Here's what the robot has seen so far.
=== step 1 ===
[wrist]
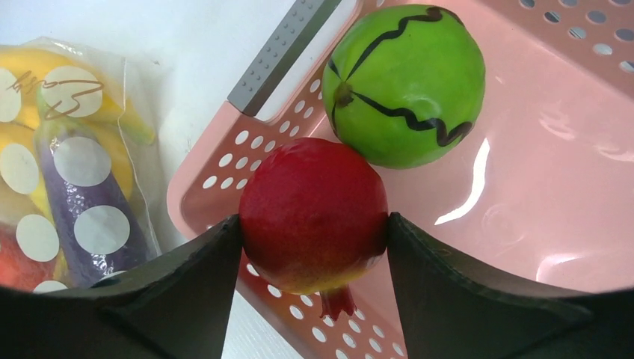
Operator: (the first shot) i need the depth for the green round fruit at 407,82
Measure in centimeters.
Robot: About 13.2 centimeters.
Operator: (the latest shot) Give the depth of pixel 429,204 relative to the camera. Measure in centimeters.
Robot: About 21.0 centimeters.
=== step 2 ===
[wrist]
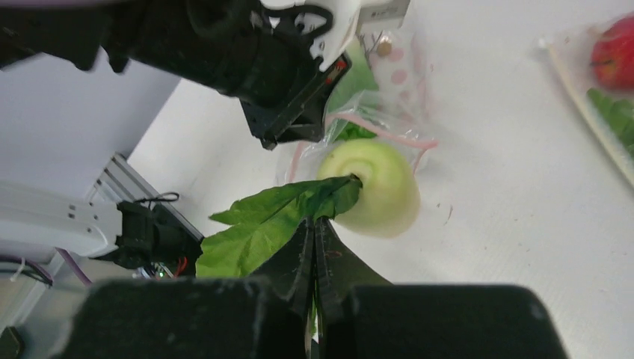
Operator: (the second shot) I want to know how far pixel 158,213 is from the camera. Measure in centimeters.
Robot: About 60.7 centimeters.
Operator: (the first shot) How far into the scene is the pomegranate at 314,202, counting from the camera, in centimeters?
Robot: About 12.5 centimeters.
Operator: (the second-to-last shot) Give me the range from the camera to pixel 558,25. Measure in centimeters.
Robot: About 17.3 centimeters.
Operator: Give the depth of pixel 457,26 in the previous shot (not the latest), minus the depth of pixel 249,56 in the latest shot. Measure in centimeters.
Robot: -8.3 centimeters.
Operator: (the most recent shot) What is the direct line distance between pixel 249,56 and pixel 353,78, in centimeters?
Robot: About 25.4 centimeters.
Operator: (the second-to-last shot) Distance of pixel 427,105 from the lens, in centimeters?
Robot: About 13.3 centimeters.
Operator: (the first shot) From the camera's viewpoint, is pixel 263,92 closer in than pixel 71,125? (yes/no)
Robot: Yes.
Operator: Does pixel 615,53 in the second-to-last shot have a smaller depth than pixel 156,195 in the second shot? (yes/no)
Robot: Yes.
